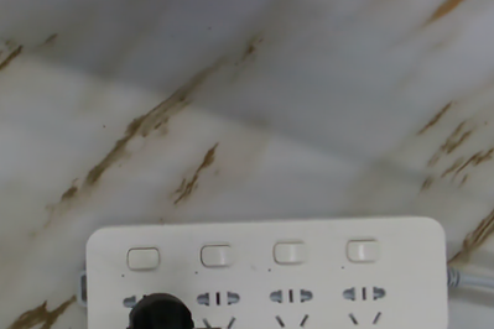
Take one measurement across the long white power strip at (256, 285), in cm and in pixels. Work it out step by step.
Actual size: about 20.3 cm
Edge pixels: (87, 291), (446, 279)
Size in pixels = sqrt((446 - 87)^2 + (291 - 279)^2) = 359 px
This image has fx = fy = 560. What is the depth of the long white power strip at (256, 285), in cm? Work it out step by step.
Distance = focal length * actual size / size in pixels = 560 * 20.3 / 359 = 31.7 cm
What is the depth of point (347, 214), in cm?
34.6
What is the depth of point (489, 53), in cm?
35.1
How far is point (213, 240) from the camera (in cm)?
31.4
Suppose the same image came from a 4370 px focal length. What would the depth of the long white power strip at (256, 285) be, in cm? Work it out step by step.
Distance = focal length * actual size / size in pixels = 4370 * 20.3 / 359 = 247.1 cm
